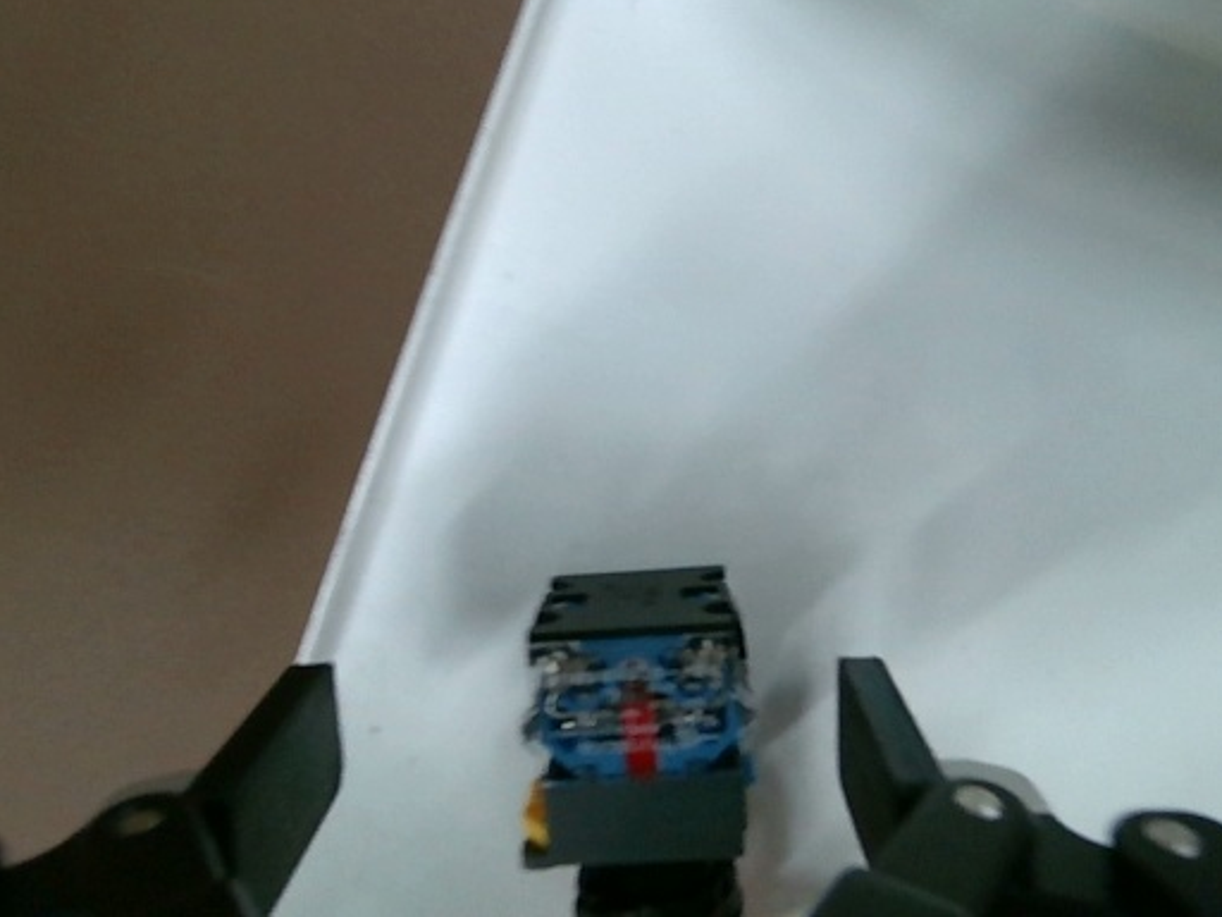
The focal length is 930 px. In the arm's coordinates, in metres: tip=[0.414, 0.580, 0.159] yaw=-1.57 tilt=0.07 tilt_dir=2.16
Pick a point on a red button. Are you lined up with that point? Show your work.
Red button: pixel (638, 715)
Going straight down, the gripper lands at: (596, 651)
Gap right in the picture: about 0.008 m
Gap up in the picture: about -0.008 m
Picture right, in the arm's axes = (cos(yaw), sin(yaw)) = (cos(-1.57), sin(-1.57)) = (0.001, -1.000)
Picture up, in the arm's axes = (-sin(yaw), cos(yaw)) = (1.000, 0.001)
Move = gap right * picture right + gap up * picture up = 0.008 * (0.001, -1.000) + (-0.008) * (1.000, 0.001) = (-0.008, -0.008) m
Target = tip + move = (0.414, 0.580) + (-0.008, -0.008) = (0.406, 0.572) m
Distance to move = sqrt((-0.008)^2 + (-0.008)^2) = 0.011 m
Lined up (within 0.02 m)? 0.011 < 0.02, so yes
